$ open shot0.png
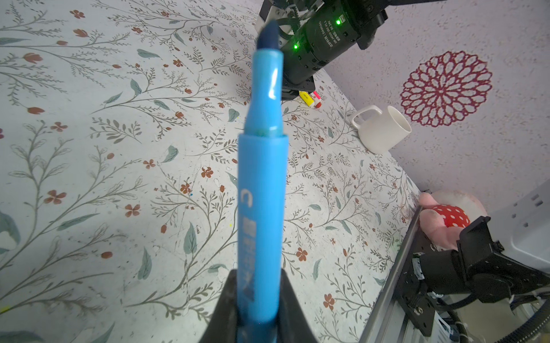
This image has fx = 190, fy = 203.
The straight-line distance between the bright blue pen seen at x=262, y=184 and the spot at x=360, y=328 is 31.3 centimetres.
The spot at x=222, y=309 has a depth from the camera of 6.4 centimetres.
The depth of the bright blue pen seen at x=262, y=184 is 5.5 centimetres.
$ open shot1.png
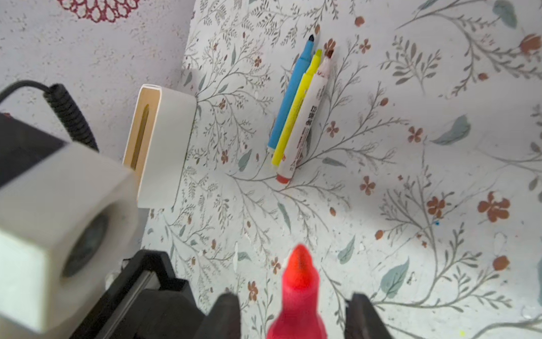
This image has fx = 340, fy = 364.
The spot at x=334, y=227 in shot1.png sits 29.9 centimetres from the camera.
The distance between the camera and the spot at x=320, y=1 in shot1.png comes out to 34.1 centimetres.
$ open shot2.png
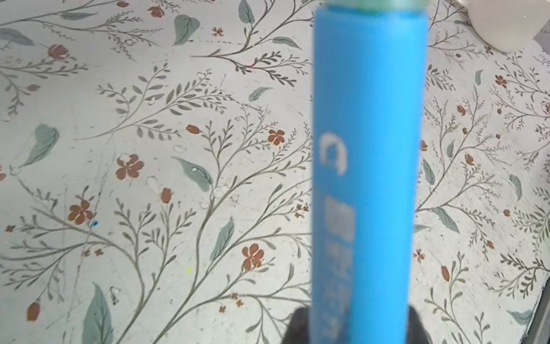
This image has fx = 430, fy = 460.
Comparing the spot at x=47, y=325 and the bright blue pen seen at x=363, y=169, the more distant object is the spot at x=47, y=325.
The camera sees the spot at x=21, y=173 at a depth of 28.5 centimetres.
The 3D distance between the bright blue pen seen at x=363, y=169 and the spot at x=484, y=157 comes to 41.1 centimetres.
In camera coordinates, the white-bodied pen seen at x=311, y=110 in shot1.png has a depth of 32.3 centimetres.
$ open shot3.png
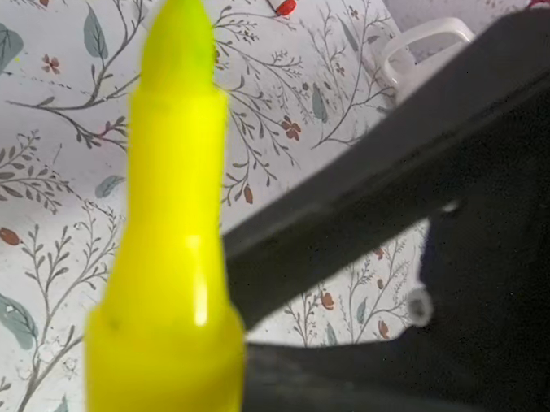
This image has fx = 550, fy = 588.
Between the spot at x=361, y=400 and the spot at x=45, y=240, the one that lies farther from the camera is the spot at x=45, y=240.
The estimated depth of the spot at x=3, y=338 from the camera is 19.3 centimetres.
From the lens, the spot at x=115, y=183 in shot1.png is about 9.2 centimetres away.
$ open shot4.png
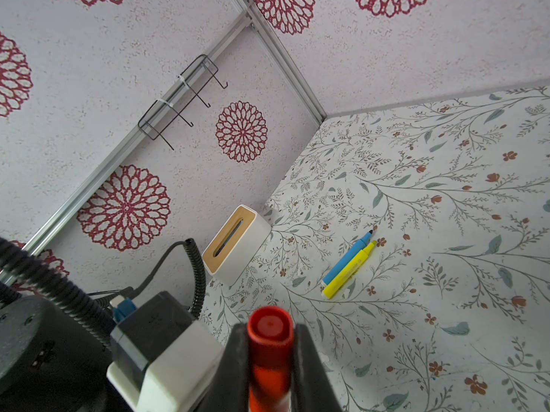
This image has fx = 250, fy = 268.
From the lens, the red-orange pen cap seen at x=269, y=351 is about 7.6 centimetres away.
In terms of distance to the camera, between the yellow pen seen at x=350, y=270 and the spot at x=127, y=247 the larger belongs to the spot at x=127, y=247.
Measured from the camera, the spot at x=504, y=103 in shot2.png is 46.0 centimetres away.
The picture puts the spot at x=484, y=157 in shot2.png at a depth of 41.1 centimetres.
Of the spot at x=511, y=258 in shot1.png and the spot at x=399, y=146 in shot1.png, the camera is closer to the spot at x=511, y=258 in shot1.png.
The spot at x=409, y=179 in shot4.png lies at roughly 45.6 centimetres from the camera.
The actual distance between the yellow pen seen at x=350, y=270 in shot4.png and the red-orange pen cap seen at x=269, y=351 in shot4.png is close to 36.9 centimetres.
